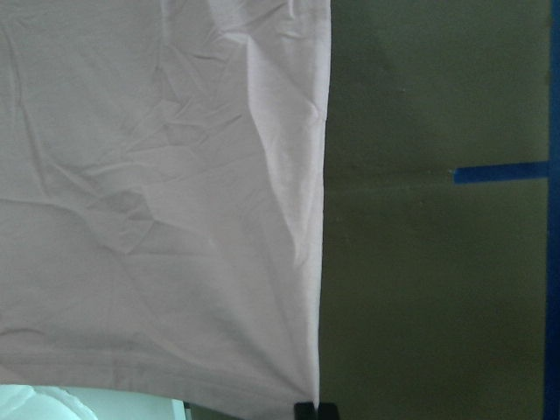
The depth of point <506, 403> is 269 mm.
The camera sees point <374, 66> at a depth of 252 mm.
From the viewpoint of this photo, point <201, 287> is 215 mm away.
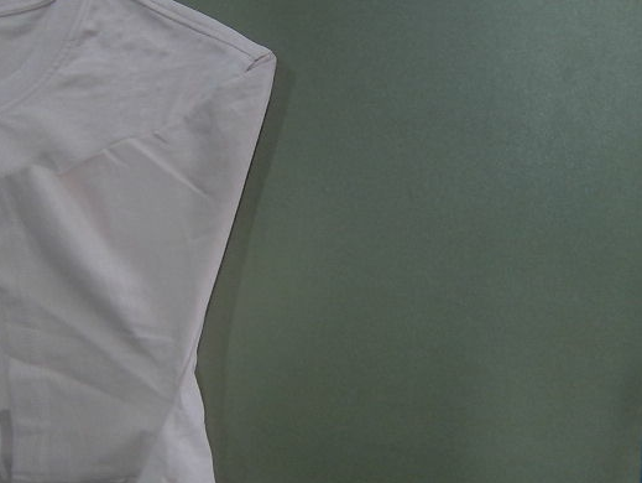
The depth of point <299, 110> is 322 mm.
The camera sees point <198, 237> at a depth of 319 mm.
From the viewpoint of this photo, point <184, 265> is 317 mm away.
